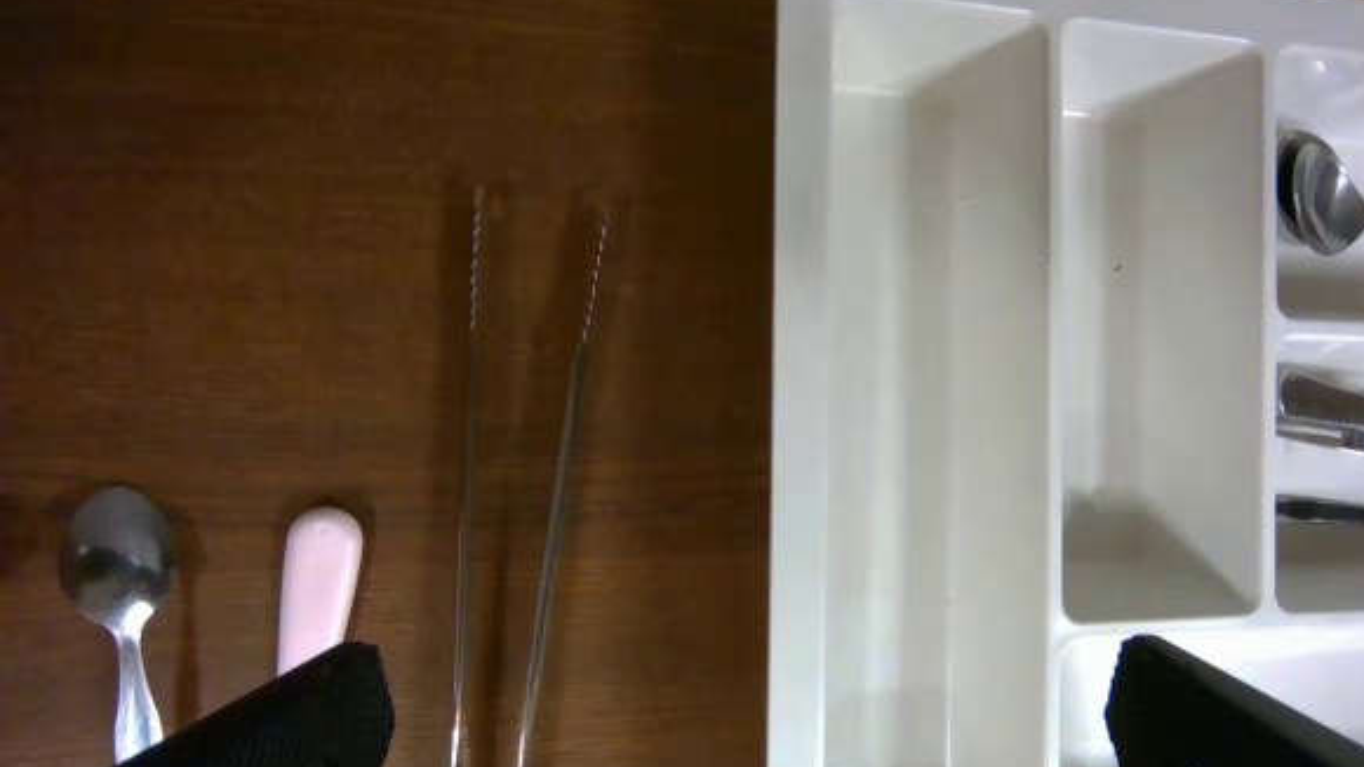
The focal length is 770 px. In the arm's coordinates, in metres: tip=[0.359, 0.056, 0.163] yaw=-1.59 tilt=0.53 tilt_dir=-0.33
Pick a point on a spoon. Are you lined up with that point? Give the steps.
Spoon: pixel (118, 563)
Spot straight below the gripper: (661, 530)
Error right in the picture ≈ -0.164 m
Error up in the picture ≈ -0.008 m
Picture right, in the arm's axes = (cos(yaw), sin(yaw)) = (cos(-1.59), sin(-1.59)) = (-0.019, -1.000)
Picture up, in the arm's axes = (-sin(yaw), cos(yaw)) = (1.000, -0.019)
Move = error right · picture right + error up · picture up = -0.164 · (-0.019, -1.000) + (-0.008) · (1.000, -0.019) = (-0.005, 0.164) m
Target = tip + move = (0.359, 0.056) + (-0.005, 0.164) = (0.354, 0.220) m
Length of the move = √((-0.005)² + 0.164²) = 0.164 m
Lined up (within 0.02 m)? 0.164 ≥ 0.02, so no
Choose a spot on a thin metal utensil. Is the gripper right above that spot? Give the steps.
Thin metal utensil: pixel (582, 347)
Spot straight below the gripper: (661, 530)
Error right in the picture ≈ -0.028 m
Error up in the picture ≈ 0.062 m
Picture right, in the arm's axes = (cos(yaw), sin(yaw)) = (cos(-1.59), sin(-1.59)) = (-0.019, -1.000)
Picture up, in the arm's axes = (-sin(yaw), cos(yaw)) = (1.000, -0.019)
Move = error right · picture right + error up · picture up = -0.028 · (-0.019, -1.000) + 0.062 · (1.000, -0.019) = (0.063, 0.027) m
Target = tip + move = (0.359, 0.056) + (0.063, 0.027) = (0.422, 0.083) m
Length of the move = √(0.063² + 0.027²) = 0.069 m
Lined up (within 0.02 m)? 0.069 ≥ 0.02, so no
